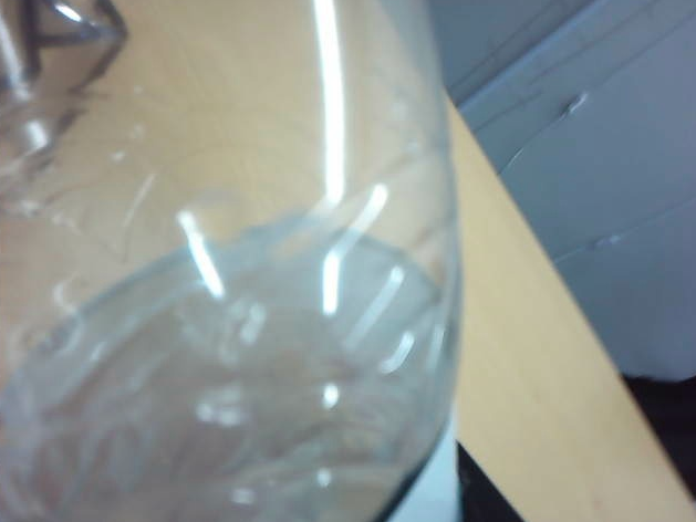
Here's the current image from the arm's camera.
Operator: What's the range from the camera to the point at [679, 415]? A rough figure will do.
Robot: 113 cm
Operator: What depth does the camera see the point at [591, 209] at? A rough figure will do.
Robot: 154 cm
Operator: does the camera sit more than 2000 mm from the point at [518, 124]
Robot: no
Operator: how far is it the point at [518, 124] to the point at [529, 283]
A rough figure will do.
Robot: 126 cm
